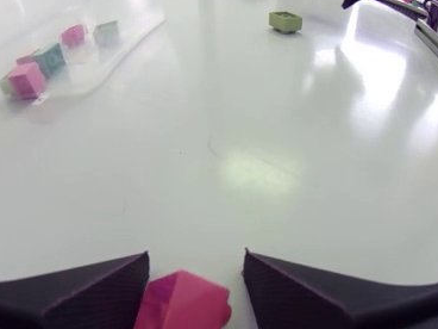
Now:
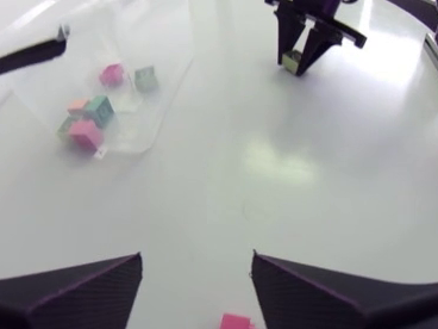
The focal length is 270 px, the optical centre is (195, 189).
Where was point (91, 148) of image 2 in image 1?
[31, 95]
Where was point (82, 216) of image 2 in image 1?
out of view
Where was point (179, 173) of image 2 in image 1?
[125, 113]
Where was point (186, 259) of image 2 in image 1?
[114, 215]
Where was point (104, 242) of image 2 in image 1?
[12, 194]
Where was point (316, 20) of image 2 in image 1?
out of view
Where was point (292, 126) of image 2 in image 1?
[277, 73]
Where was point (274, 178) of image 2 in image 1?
[255, 117]
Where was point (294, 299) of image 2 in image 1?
on the gripper
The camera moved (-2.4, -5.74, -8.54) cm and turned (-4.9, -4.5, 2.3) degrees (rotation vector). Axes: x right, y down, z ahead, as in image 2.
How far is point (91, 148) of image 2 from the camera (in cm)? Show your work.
Match in image 1: (31, 95)
Lens distortion: too large to triangulate
Estimated depth: about 31.8 cm
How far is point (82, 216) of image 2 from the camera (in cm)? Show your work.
Match in image 1: out of view, so can't triangulate
Estimated depth: about 27.1 cm
